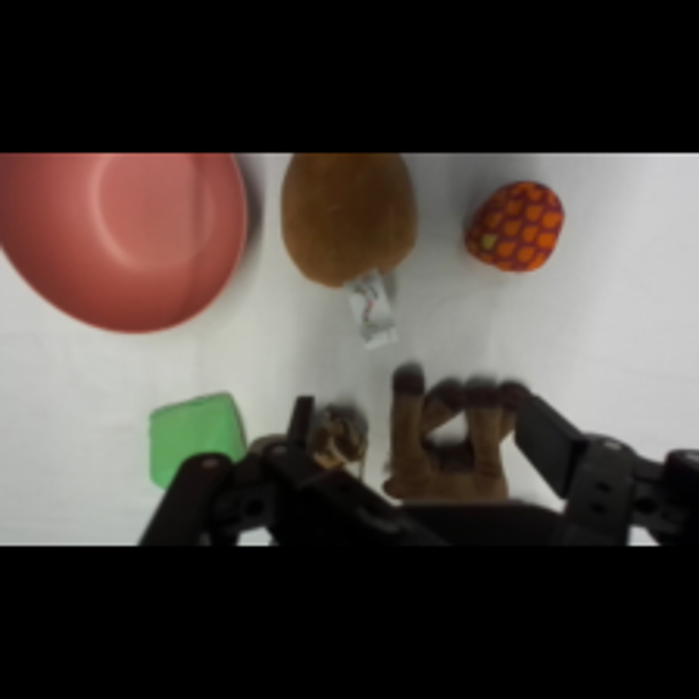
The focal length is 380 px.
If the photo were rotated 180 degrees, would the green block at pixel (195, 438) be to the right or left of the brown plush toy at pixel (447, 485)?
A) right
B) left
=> A
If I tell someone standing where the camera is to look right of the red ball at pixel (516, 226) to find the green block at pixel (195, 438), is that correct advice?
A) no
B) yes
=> A
